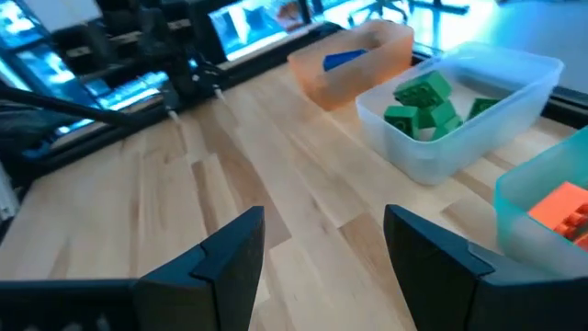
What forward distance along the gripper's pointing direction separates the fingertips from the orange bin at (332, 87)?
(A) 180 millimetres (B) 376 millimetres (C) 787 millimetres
(B)
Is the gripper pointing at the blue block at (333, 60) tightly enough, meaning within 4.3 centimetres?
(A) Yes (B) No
(B)
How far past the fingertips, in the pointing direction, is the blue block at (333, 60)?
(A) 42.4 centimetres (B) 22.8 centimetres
(A)
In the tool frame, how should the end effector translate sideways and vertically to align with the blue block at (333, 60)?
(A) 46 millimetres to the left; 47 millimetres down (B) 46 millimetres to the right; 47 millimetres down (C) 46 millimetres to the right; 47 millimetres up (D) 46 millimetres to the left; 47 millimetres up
(C)
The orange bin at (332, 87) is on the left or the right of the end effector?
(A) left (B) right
(B)
